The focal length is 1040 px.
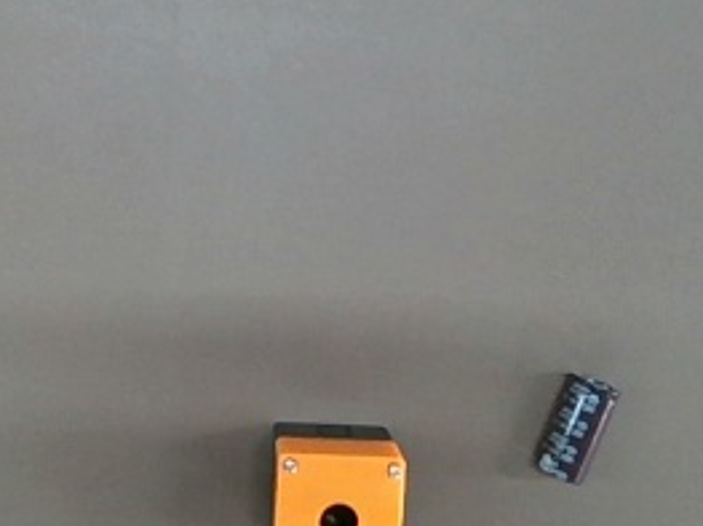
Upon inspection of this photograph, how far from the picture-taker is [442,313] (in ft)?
2.139

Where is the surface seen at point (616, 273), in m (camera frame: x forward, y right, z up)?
(0.661, 0.159, -0.006)

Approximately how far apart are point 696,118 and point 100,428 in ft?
1.348

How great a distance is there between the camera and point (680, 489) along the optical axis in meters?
0.686

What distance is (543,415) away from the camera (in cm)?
66.9

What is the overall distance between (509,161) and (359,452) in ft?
0.646

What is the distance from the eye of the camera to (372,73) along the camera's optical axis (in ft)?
2.052

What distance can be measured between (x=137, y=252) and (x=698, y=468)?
0.375 meters

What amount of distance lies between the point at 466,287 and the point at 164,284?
7.29 inches

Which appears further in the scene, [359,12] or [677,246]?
[677,246]

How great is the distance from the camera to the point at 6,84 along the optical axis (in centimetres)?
60.0

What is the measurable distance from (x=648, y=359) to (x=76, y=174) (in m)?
0.370

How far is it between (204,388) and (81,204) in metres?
0.137

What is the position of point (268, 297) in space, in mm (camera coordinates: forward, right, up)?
(638, -52, -21)

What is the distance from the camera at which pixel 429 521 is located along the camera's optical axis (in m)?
0.669

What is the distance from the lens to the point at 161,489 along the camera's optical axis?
2.122 ft

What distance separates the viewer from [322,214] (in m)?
0.634

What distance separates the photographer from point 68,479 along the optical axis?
0.639 meters

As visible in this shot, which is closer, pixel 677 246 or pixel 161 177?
pixel 161 177

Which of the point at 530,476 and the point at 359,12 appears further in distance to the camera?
the point at 530,476

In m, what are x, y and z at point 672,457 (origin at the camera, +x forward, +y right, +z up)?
(0.682, 0.196, -0.120)
